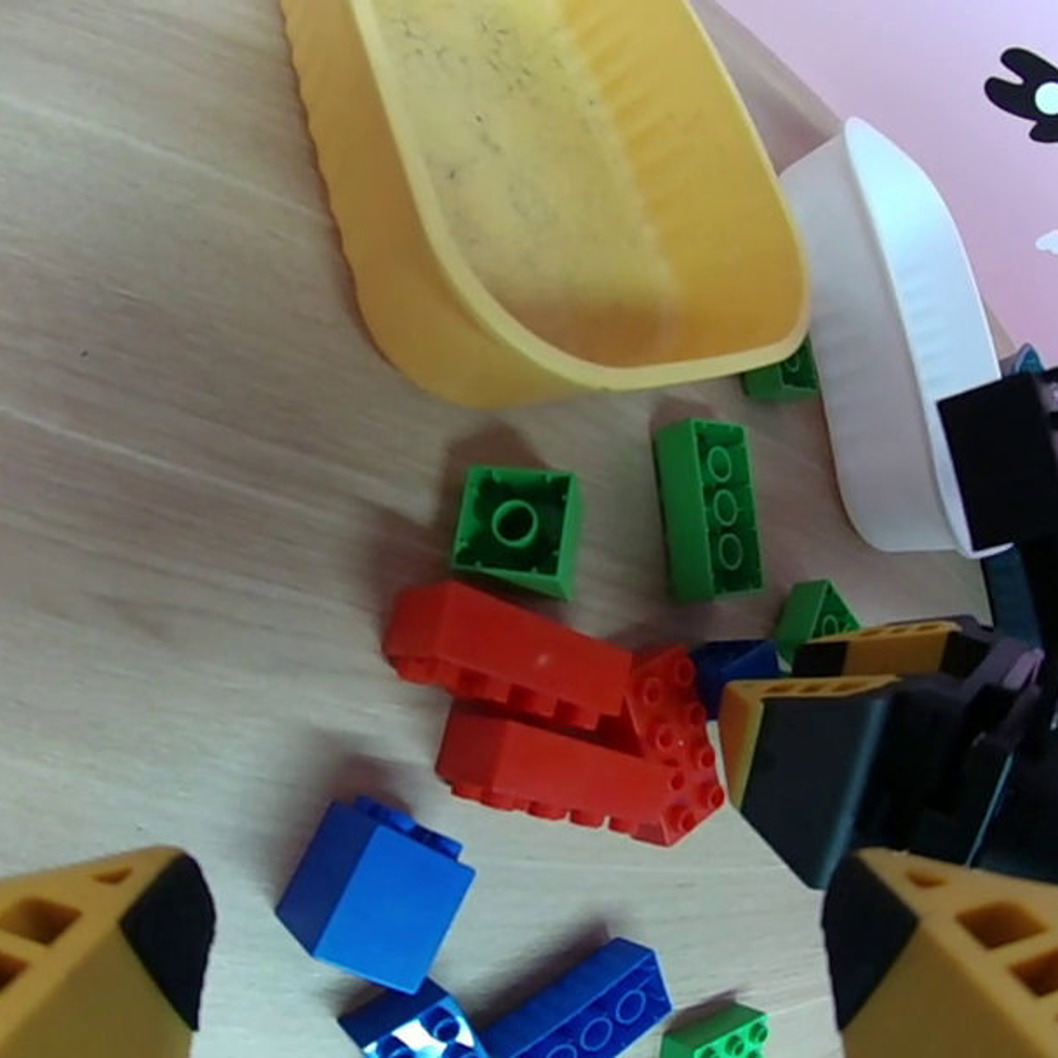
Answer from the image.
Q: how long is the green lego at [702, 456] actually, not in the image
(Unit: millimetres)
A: 64 millimetres.
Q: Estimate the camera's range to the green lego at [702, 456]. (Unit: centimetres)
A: Close to 25.7 centimetres.
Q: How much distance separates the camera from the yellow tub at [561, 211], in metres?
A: I'd estimate 0.256 metres.
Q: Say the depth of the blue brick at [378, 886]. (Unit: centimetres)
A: Estimated at 15.8 centimetres.
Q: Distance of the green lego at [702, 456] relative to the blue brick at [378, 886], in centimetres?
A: My estimate is 18.0 centimetres.
